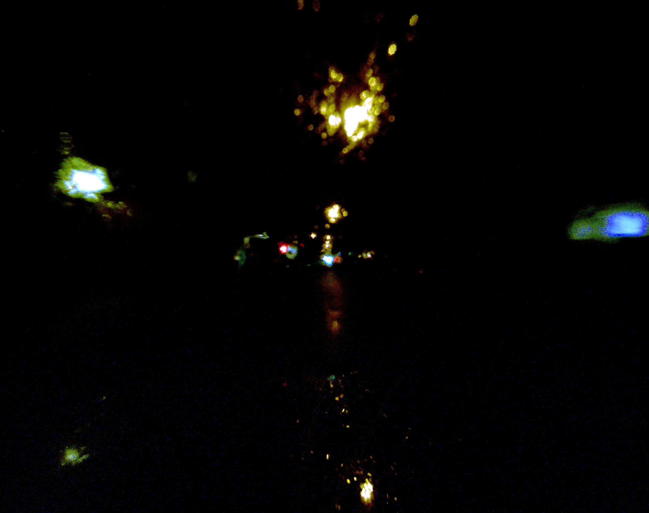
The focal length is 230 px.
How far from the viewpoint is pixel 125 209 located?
17555mm

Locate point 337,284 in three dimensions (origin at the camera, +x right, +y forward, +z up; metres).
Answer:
(0.68, 13.66, -1.50)

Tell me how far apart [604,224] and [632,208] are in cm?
131

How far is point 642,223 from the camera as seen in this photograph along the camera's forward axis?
23.3 feet

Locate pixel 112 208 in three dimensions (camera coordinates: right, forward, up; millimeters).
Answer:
(-16425, 17557, 3856)

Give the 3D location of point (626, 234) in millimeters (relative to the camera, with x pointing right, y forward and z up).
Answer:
(9900, 7495, 810)

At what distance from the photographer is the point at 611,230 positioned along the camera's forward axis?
7.90 meters

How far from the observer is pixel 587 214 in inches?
324

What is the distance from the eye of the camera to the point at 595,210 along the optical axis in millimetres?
7691

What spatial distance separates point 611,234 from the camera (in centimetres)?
788

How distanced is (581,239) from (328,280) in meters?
11.9

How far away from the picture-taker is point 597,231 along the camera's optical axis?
8290 mm

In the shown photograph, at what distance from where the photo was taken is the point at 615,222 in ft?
25.5

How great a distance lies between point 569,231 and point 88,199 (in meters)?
35.7

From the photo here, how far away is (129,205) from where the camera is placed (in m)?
17.5
